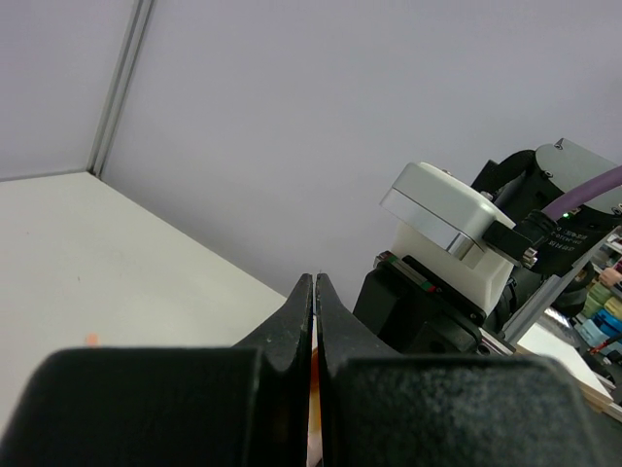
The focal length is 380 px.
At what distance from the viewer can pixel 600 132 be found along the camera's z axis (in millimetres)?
667

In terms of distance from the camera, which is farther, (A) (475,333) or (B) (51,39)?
(B) (51,39)

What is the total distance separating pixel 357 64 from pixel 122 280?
579mm

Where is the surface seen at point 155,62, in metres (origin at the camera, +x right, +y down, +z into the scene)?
(-0.354, -0.380, 0.833)

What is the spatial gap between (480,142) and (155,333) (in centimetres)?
65.7

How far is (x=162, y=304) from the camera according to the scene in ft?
2.055

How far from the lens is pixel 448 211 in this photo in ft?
0.468

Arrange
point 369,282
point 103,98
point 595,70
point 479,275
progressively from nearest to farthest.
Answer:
point 479,275, point 369,282, point 595,70, point 103,98

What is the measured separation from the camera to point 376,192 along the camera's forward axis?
791mm

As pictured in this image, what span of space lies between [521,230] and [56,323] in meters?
0.566

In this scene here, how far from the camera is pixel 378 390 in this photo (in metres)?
0.033

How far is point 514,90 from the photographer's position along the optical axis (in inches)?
26.81

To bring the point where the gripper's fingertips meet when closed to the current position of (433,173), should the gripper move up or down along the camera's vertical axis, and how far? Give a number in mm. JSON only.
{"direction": "up", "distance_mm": 43}

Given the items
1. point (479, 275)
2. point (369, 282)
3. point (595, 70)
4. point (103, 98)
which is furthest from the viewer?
point (103, 98)

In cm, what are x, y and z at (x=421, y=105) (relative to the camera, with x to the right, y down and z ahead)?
(20.0, -24.8, 72.5)

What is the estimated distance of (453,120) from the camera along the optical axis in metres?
0.719

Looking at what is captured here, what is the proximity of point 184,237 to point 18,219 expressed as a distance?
0.960 ft

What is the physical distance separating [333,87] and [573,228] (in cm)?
64.8

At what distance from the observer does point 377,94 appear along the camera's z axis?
29.13 inches

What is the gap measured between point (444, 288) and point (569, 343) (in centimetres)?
136.1

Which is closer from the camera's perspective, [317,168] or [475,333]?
[475,333]

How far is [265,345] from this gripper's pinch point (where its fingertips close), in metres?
0.068

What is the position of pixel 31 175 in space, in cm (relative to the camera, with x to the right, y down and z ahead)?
(-58.9, -12.4, 77.9)

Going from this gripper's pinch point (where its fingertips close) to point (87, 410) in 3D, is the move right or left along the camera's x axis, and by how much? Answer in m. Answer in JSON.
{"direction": "left", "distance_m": 0.018}

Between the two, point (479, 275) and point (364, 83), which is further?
point (364, 83)

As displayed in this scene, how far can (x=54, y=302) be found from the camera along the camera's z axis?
527 mm

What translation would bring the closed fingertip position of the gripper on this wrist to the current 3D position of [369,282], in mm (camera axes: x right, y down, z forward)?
(29, 5, 43)
